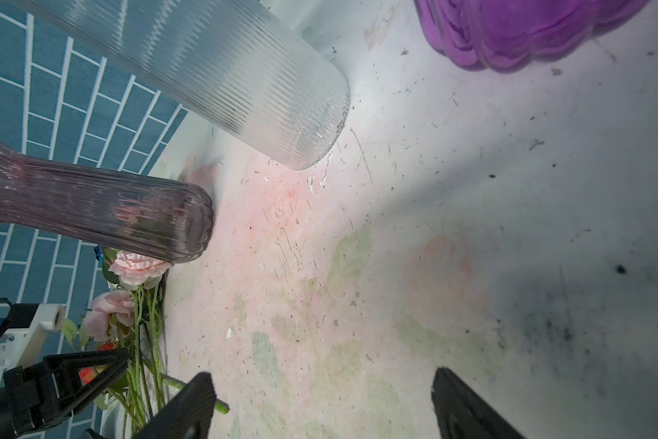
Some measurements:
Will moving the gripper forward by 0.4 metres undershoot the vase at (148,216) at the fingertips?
No.

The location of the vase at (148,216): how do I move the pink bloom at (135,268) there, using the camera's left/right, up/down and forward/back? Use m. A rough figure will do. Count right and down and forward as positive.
[0.07, -0.07, -0.07]

